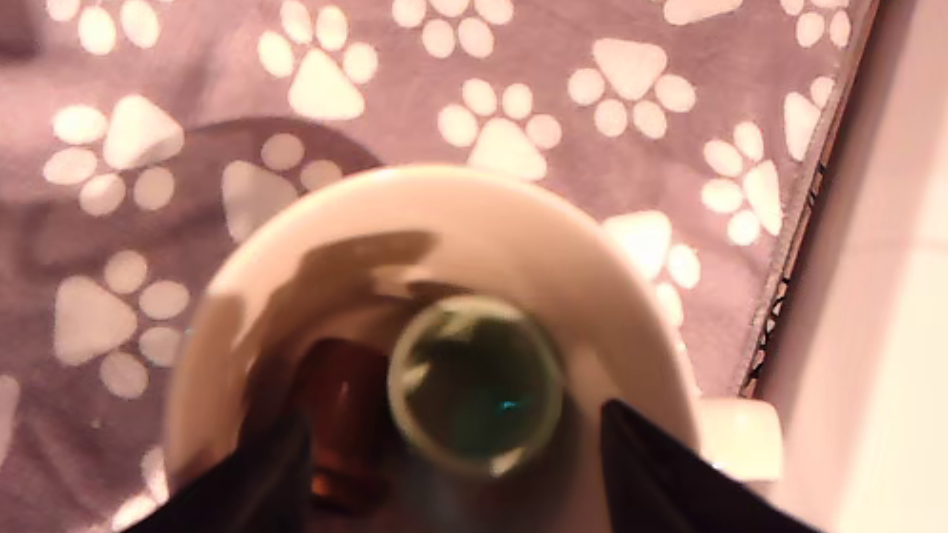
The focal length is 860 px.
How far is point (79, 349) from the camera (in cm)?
19.5
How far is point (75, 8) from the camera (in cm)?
21.2
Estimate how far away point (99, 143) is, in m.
0.207
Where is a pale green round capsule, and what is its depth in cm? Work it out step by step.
Position in the image: (474, 387)
Edge pixels: (394, 345), (555, 425)
Apparent size = sqrt((555 - 394)^2 + (425 - 345)^2) = 180 px
True size: about 3.8 cm
Depth = focal length * true size / apparent size = 860 * 3.8 / 180 = 18.2 cm
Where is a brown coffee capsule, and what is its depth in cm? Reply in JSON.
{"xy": [345, 415], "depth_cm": 17.2}
